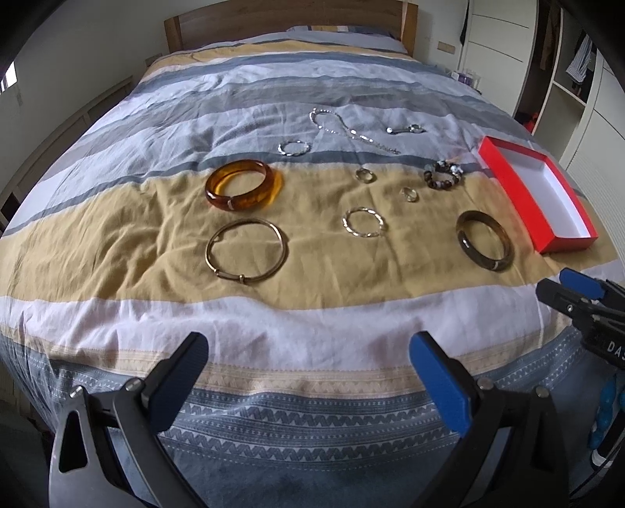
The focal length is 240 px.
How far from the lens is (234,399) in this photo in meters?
0.12

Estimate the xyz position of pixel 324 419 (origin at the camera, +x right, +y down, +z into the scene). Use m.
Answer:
(0.009, 0.093, 0.121)

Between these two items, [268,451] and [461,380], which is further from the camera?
[268,451]

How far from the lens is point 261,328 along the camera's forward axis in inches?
6.22

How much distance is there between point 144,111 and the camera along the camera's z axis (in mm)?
474

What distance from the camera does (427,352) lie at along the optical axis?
0.09 metres

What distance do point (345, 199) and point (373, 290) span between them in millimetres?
103

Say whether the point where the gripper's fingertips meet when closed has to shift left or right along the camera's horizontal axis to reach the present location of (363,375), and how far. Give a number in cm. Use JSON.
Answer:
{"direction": "right", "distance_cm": 3.5}

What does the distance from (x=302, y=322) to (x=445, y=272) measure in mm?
133

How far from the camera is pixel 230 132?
0.32 metres

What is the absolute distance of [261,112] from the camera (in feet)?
1.15

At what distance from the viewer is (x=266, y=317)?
0.16 m

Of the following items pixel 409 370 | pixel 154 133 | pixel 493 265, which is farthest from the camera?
pixel 154 133

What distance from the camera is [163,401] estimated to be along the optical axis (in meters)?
0.06

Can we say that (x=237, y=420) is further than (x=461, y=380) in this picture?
Yes

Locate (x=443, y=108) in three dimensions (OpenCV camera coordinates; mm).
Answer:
(302, -350, 394)

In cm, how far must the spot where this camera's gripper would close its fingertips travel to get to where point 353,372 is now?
4.8

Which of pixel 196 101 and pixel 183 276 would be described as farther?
pixel 196 101

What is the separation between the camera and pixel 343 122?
13.24 inches

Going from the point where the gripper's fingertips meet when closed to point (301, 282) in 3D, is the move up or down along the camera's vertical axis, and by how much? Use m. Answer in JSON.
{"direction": "up", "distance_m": 0.020}

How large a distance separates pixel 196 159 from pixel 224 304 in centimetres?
22.3

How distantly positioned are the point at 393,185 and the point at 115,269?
1.021ft

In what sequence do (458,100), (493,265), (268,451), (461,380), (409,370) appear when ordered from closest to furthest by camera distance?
(461,380) < (268,451) < (409,370) < (493,265) < (458,100)

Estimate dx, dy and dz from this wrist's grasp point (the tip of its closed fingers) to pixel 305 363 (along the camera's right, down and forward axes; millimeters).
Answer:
(-2, 30, 16)

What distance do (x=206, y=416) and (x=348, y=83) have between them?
67.0 cm

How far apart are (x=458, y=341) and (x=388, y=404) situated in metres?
0.07

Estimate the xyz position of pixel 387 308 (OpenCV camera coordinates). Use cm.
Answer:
(5.8, 3.4, 16.9)
